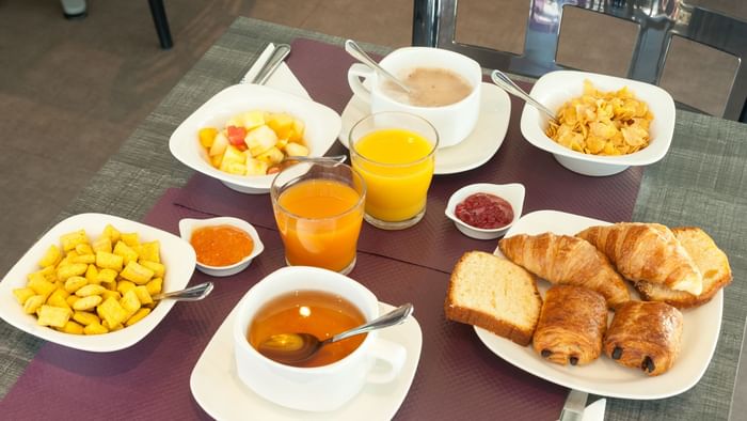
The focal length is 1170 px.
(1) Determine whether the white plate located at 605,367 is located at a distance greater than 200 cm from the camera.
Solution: no
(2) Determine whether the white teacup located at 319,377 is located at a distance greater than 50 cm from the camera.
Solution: yes
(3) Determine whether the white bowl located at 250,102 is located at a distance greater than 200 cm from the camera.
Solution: no
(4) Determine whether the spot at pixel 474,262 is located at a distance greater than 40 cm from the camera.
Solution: yes
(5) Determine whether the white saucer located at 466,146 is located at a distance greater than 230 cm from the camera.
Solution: no
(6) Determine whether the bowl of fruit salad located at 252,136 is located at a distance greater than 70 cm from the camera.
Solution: yes
